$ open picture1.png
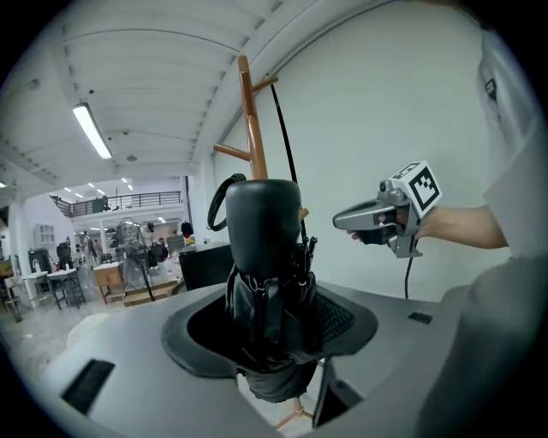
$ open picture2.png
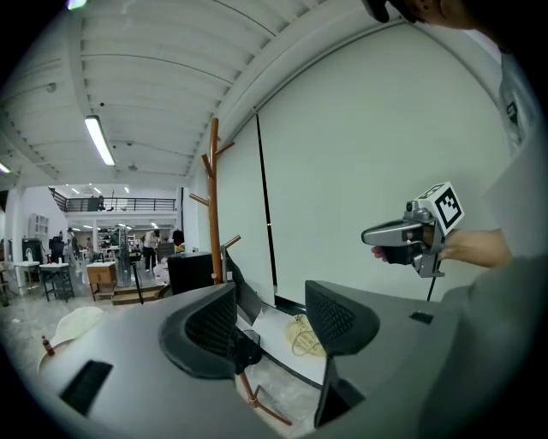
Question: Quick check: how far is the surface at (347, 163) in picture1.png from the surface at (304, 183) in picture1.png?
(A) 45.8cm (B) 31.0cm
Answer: B

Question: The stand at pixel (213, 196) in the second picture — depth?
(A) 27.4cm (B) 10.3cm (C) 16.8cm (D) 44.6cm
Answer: D

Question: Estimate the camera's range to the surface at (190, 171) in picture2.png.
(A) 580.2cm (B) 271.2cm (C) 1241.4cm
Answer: B

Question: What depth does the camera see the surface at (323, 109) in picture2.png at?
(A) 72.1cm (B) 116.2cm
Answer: A

